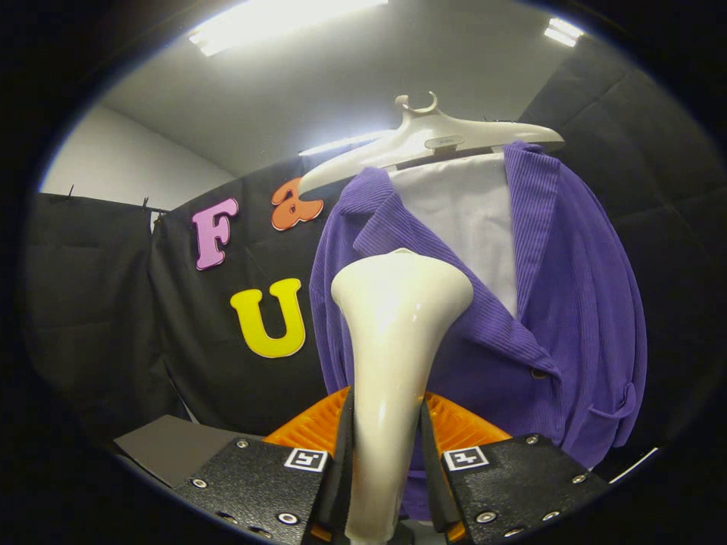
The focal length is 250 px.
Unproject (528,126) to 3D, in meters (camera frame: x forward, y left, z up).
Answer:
(0.242, -0.237, 0.257)

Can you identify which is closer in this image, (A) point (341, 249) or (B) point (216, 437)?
(A) point (341, 249)

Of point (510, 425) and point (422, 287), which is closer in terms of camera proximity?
point (422, 287)

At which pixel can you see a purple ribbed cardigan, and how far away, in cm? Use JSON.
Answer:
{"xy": [574, 303], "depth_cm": 17.1}

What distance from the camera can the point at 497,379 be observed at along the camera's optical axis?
180 mm

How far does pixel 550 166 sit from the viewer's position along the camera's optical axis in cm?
17.9

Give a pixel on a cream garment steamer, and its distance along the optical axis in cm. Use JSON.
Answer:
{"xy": [392, 340], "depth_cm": 12.1}

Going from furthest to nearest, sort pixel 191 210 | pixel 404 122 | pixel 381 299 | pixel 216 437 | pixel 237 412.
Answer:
pixel 191 210 → pixel 237 412 → pixel 216 437 → pixel 404 122 → pixel 381 299

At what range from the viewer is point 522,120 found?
0.787m

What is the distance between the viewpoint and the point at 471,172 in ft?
0.748

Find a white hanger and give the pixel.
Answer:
(430, 136)

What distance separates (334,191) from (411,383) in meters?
0.279

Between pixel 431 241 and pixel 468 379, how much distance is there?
0.149 m

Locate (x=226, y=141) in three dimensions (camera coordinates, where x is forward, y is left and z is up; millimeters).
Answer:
(1930, 1459, 1569)

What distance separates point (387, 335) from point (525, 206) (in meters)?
0.195

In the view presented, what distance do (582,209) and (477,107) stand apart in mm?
2802

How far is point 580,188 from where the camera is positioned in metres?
0.183

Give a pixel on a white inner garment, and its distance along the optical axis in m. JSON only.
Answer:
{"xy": [467, 220], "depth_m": 0.226}

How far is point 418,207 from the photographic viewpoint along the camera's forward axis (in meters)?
0.236

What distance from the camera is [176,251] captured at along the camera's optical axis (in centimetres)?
91.4

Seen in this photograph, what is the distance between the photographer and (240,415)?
0.758 metres
